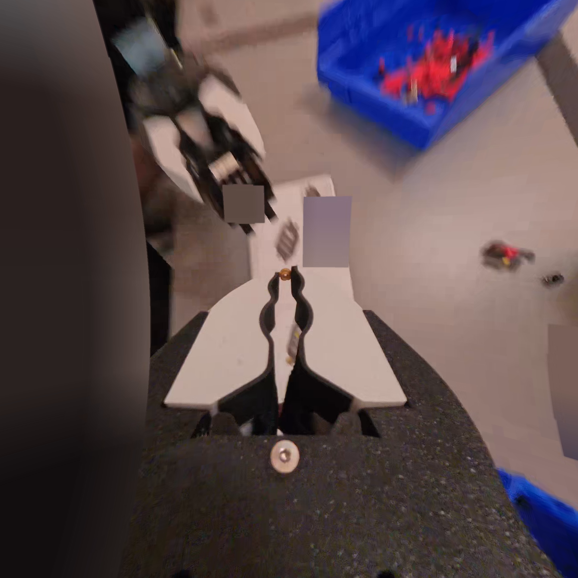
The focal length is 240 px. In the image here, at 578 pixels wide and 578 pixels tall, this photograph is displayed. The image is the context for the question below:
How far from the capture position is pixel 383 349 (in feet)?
0.26

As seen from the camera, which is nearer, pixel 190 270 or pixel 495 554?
pixel 495 554

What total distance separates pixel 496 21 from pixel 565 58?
0.12 meters

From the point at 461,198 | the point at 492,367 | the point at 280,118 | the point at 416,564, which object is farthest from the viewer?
the point at 280,118

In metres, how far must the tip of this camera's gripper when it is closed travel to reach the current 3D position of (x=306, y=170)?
0.28

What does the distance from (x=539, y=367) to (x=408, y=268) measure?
0.17 meters

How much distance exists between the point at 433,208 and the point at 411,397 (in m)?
0.34

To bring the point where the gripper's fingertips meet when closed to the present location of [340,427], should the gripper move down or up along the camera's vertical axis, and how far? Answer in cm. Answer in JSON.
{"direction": "down", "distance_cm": 4.2}

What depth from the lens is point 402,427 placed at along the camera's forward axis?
0.06 metres

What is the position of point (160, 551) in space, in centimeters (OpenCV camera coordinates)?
(-2.0, 4.2, 3.9)

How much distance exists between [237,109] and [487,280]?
0.33 metres

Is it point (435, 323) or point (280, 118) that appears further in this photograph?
point (280, 118)

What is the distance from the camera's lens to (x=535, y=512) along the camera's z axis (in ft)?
0.77

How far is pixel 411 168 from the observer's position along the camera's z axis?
0.34 metres

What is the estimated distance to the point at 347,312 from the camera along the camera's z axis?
0.09 metres

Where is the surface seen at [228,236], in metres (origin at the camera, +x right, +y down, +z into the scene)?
(-0.089, -0.078, 0.356)

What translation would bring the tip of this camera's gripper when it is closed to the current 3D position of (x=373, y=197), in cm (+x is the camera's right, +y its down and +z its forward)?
(12.0, -11.8, 19.6)

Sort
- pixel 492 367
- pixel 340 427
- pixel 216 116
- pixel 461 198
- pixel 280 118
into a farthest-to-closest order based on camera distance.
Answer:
pixel 280 118 > pixel 461 198 > pixel 492 367 > pixel 216 116 > pixel 340 427

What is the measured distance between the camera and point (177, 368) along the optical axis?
0.07 m

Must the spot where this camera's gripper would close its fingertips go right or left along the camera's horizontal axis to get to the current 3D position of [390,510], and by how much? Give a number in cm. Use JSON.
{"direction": "right", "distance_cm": 1.9}

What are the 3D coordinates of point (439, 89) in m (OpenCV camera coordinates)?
(0.212, -0.280, 0.341)

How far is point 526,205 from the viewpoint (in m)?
0.31

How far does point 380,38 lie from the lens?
38.3cm

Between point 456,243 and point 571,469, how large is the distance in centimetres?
25.5

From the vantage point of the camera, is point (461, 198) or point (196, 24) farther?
point (196, 24)

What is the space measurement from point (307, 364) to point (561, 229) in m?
0.41

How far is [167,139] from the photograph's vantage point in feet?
0.73
